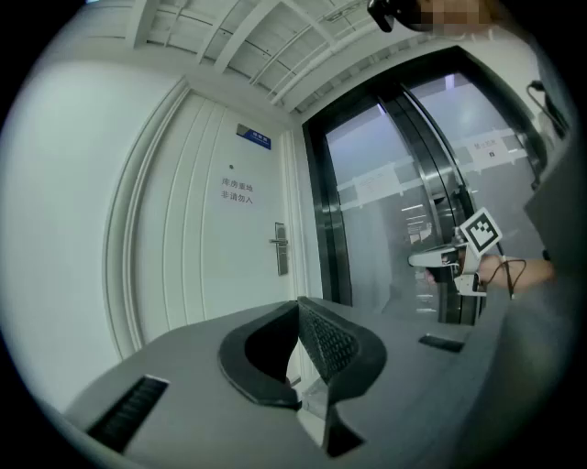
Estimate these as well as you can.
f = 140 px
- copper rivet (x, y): not in the image
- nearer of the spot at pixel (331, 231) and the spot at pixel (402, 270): the spot at pixel (402, 270)
